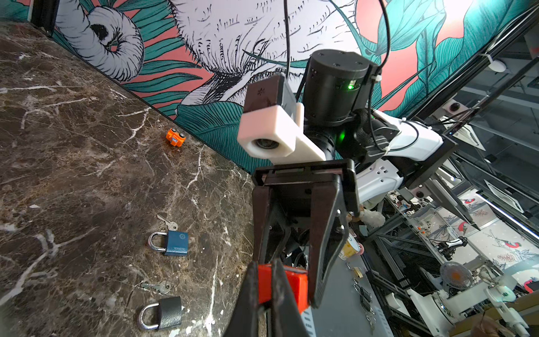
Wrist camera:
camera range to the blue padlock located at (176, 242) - 317mm
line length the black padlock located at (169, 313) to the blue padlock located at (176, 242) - 94mm
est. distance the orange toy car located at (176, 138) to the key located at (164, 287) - 318mm
